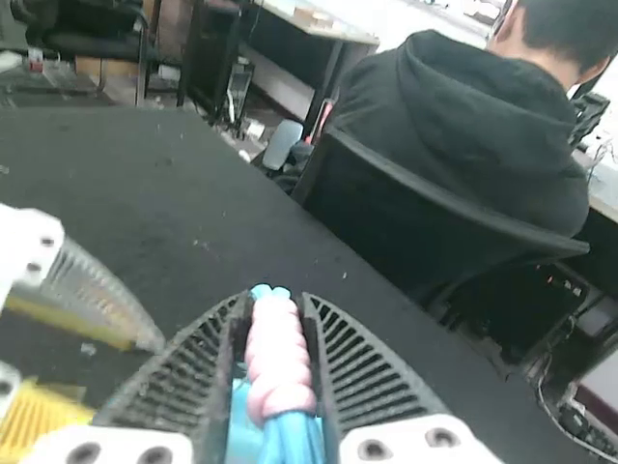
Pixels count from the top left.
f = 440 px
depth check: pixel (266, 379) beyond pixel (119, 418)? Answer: Yes
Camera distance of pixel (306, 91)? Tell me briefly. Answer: It's 270.1 cm away.
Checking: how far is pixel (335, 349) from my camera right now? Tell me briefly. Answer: It's about 10.7 cm away.
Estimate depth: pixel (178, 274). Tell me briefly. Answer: Estimated at 46.0 cm.
